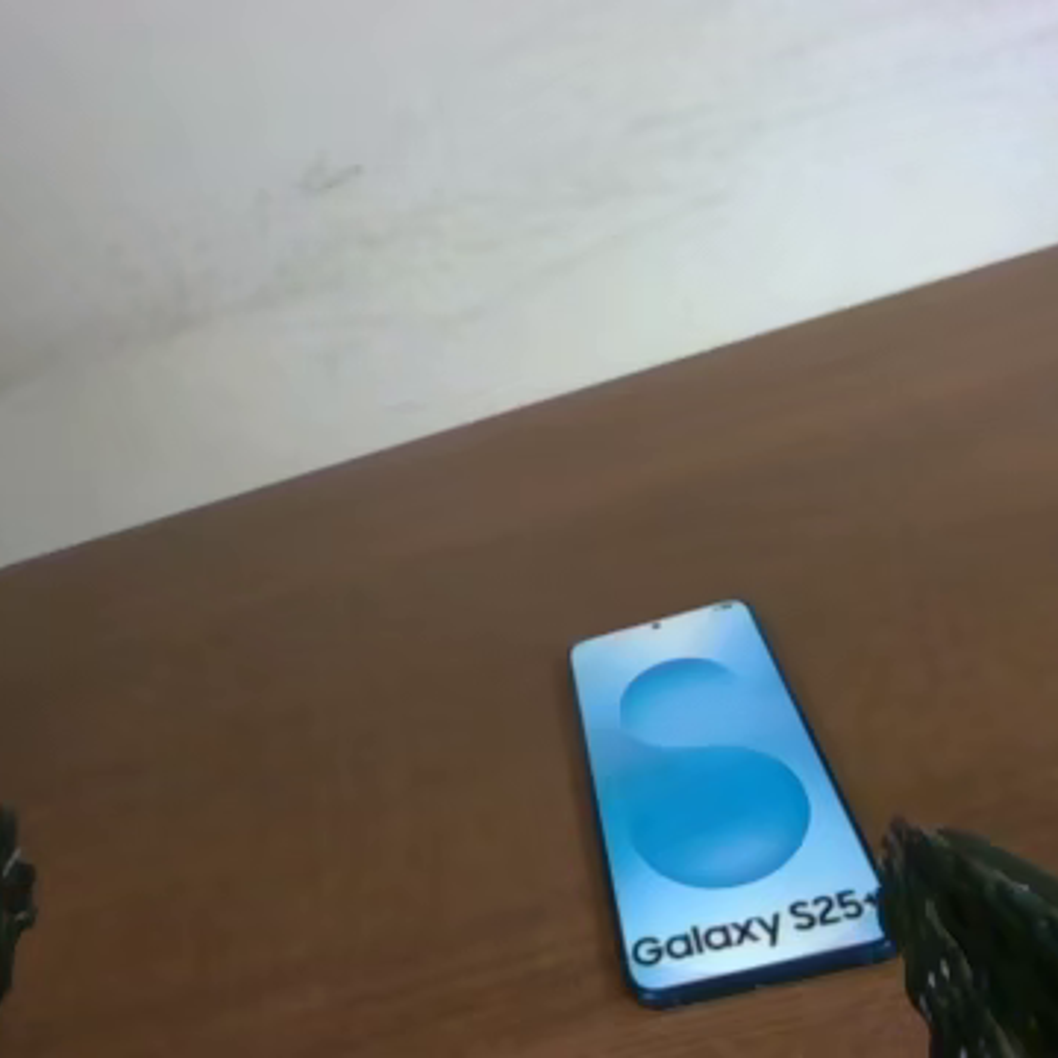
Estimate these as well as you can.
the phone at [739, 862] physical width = 7.5 cm
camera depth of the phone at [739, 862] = 28.8 cm
